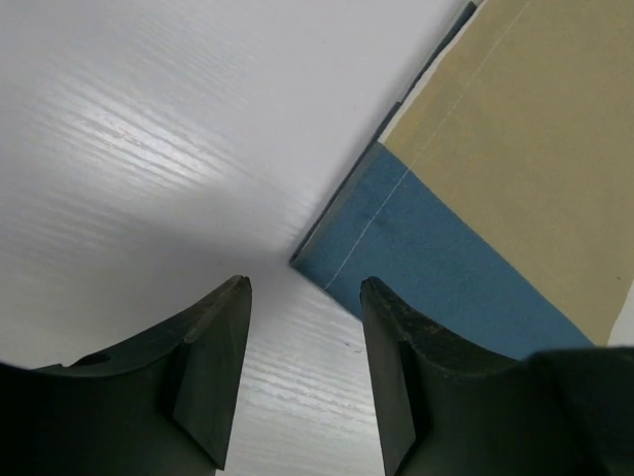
Input: Distance from camera: which is greater, the surface at (204, 452) or the surface at (611, 178)? Reply in plain English.
Output: Out of the surface at (204, 452) and the surface at (611, 178), the one further from the camera is the surface at (611, 178).
Input: Which is the closer of the two, the surface at (502, 143) or the surface at (133, 374)? Reply in plain English.
Output: The surface at (502, 143) and the surface at (133, 374) differ in depth, and the closer of them is the surface at (133, 374).
Input: what is distance of the surface at (601, 38) to the camera
Reply in plain English.
Output: The surface at (601, 38) is at a depth of 8.8 in.
Input: Please report the distance between the lens and the surface at (251, 72). Reply in plain English.
Output: In camera coordinates, the surface at (251, 72) has a depth of 6.5 in.
